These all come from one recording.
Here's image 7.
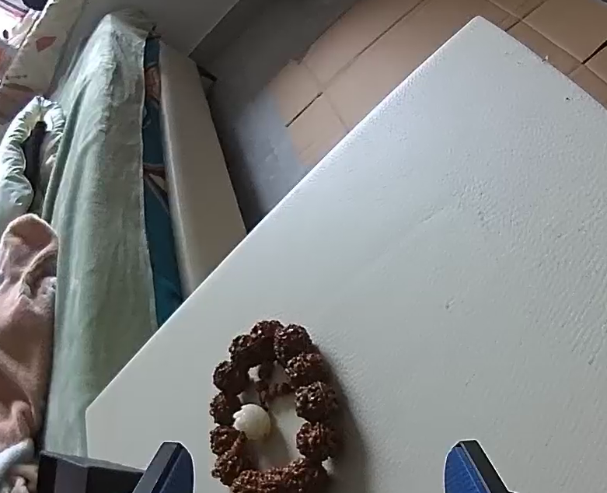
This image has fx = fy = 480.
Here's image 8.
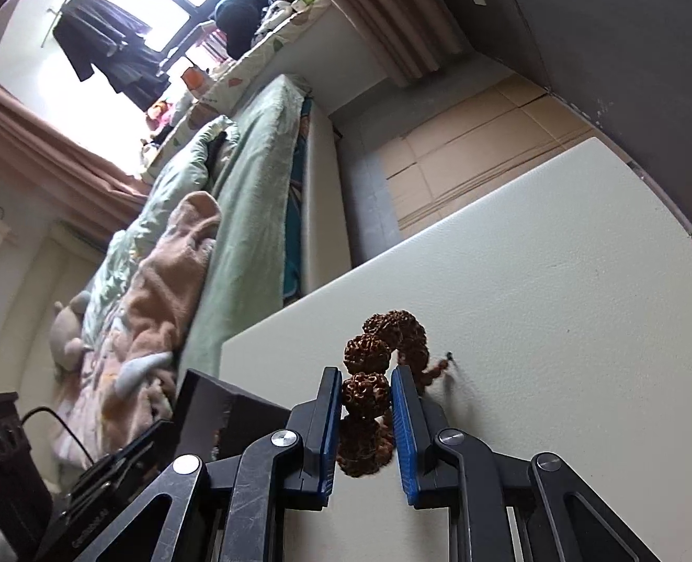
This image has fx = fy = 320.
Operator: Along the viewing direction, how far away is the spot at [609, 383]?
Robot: 11.6 cm
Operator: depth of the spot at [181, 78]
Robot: 131.6 cm
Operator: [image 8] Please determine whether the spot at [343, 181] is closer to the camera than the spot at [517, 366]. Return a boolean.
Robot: false
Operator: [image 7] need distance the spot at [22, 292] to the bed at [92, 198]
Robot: 17.4 cm
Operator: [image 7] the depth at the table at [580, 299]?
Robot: 14.4 cm
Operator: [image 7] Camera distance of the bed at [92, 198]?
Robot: 64.6 cm
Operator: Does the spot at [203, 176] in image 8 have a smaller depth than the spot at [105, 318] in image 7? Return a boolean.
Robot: false
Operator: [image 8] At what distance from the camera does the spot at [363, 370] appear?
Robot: 13.0 cm
